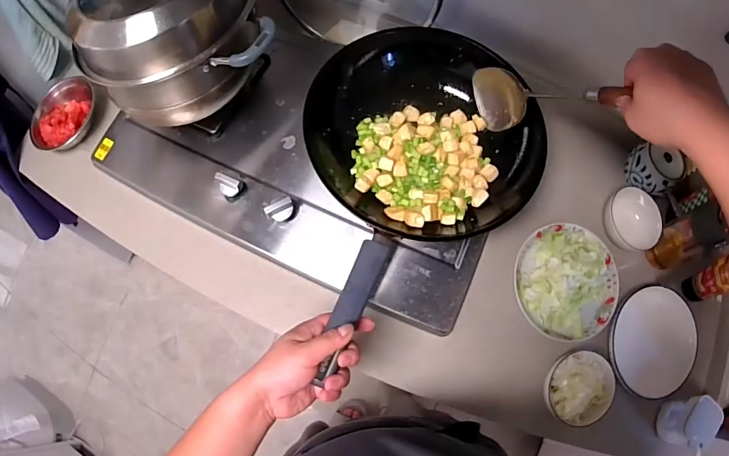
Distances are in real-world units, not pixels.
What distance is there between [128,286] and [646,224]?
63.46 inches

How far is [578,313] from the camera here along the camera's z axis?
62.3 centimetres

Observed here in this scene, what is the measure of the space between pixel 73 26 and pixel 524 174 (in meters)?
0.647

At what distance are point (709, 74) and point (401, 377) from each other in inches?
22.32

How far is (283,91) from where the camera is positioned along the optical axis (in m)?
0.860

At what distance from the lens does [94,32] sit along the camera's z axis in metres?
0.458

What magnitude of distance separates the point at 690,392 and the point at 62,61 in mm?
1438

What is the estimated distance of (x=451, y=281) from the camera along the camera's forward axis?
64.0 cm

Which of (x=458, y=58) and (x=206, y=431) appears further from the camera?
(x=458, y=58)

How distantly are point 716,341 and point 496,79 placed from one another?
664 mm

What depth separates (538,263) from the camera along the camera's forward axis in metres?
0.649

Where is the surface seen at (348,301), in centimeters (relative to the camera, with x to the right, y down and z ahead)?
(-1.7, 7.9, 46.0)

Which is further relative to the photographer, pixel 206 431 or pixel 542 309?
pixel 542 309

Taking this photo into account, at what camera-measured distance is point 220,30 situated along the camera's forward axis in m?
0.521

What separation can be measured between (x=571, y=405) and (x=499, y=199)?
0.322m

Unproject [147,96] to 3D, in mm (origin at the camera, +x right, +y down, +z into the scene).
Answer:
(-328, -190, 566)

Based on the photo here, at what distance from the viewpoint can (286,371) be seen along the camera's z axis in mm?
393

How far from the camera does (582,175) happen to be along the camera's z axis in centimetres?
72.7

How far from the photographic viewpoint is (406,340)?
0.643 m

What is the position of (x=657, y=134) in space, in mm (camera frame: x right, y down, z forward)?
(228, -72, 276)
